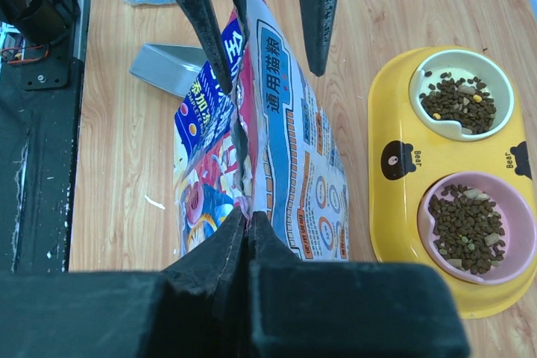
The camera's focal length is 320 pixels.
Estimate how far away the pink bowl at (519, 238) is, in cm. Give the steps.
True size ≈ 13.3 cm
Edge pixels: (418, 228), (536, 228)
Apparent size = 536 - 418 = 118 px
Distance from the camera = focal length * true size / apparent size = 320 * 13.3 / 118 = 36.1 cm
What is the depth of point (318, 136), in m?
0.243
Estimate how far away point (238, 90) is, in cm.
14.4
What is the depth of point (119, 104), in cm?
47.0
